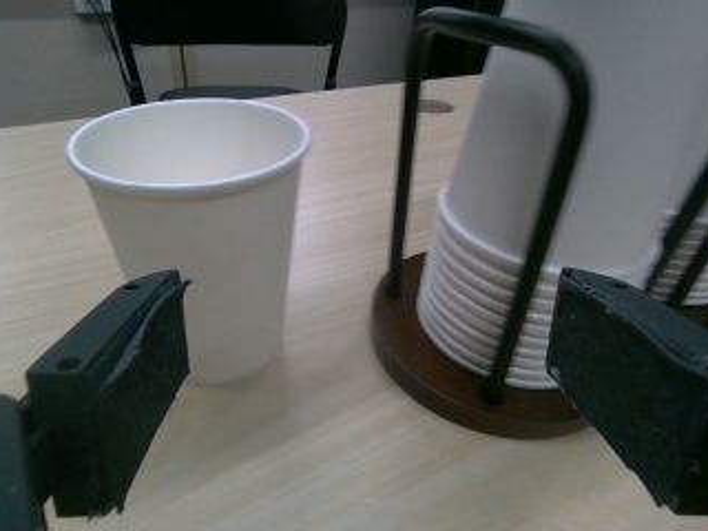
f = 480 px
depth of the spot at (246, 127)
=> ~18.3 centimeters
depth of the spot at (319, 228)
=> ~28.3 centimeters
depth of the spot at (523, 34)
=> ~11.4 centimeters
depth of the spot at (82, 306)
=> ~21.2 centimeters
